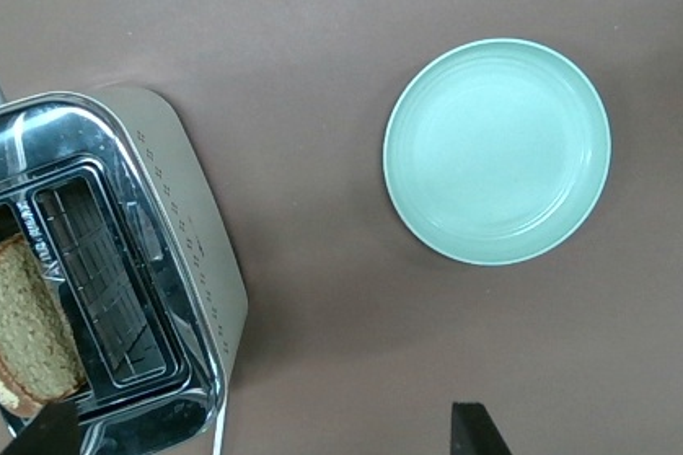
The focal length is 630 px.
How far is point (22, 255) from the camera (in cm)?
41.5
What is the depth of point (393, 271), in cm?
58.9
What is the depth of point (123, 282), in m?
0.430
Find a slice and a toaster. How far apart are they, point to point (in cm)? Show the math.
Slice: pixel (13, 331), depth ≈ 38.1 cm
Toaster: pixel (96, 176), depth ≈ 38.8 cm
Gap across the image ≈ 10.6 cm
Depth gap = 38.8 - 38.1 = 0.7 cm
Distance = √(gap across the image² + depth gap²) = √(10.6² + 0.7²) = 10.6 cm
